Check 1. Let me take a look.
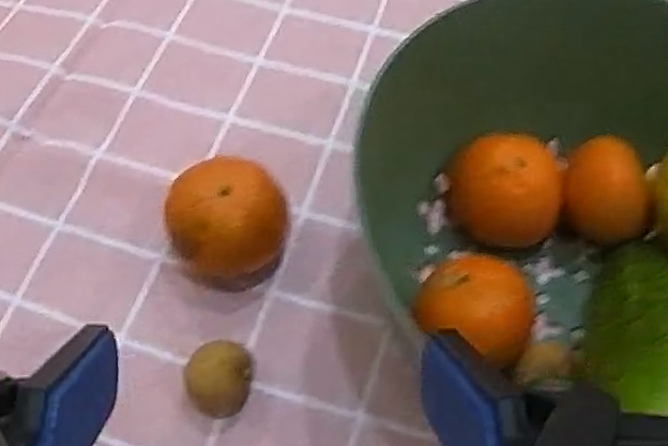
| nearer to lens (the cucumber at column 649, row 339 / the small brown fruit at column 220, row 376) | The cucumber. |
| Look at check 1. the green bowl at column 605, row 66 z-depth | 30.4 centimetres. |
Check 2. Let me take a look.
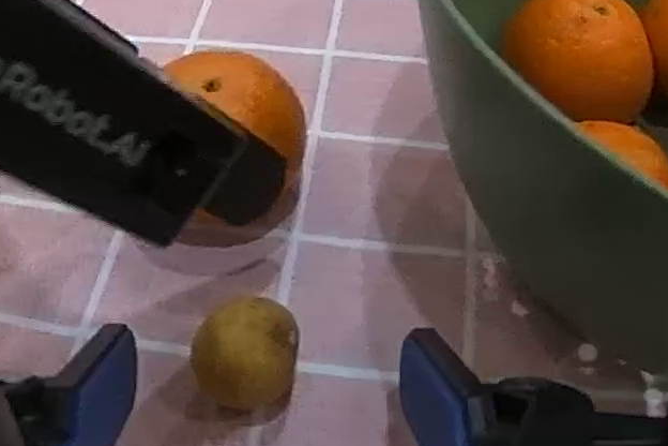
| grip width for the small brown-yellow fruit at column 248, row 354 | 2.3 centimetres. |
